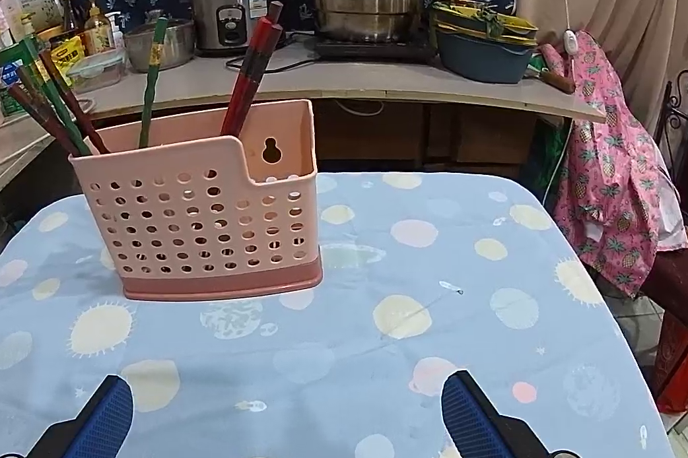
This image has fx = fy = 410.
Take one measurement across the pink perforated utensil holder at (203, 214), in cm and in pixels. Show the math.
True size ≈ 15.9 cm
Opposite edges: (188, 113), (211, 299)
Size in pixels = √((211 − 188)² + (299 − 113)²) = 187 px
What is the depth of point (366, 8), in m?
0.74
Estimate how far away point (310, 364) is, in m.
0.29
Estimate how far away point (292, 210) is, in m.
0.31
